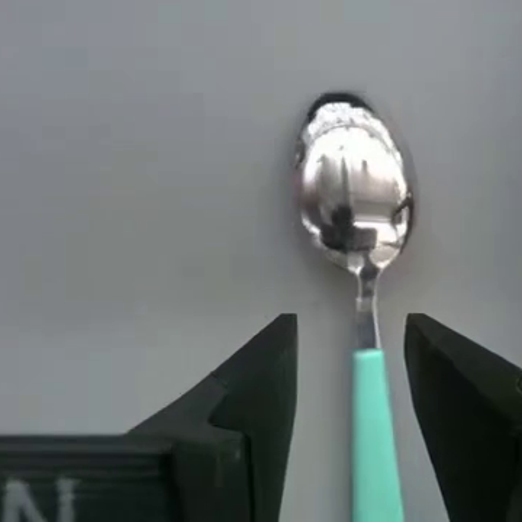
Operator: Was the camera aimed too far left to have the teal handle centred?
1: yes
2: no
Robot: 1
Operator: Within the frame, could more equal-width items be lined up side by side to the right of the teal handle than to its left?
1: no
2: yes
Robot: 1
